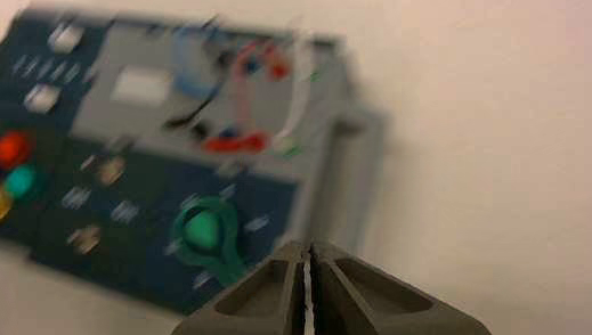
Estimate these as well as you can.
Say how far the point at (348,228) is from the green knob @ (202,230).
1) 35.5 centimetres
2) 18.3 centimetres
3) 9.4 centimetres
3) 9.4 centimetres

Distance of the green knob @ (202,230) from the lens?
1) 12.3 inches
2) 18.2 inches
1) 12.3 inches

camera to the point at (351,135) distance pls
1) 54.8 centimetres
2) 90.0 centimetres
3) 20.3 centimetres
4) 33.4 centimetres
4) 33.4 centimetres

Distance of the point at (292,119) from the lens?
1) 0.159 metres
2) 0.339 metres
2) 0.339 metres

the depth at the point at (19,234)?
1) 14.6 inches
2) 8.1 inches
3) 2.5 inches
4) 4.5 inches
1) 14.6 inches

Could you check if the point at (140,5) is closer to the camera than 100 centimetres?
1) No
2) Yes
2) Yes

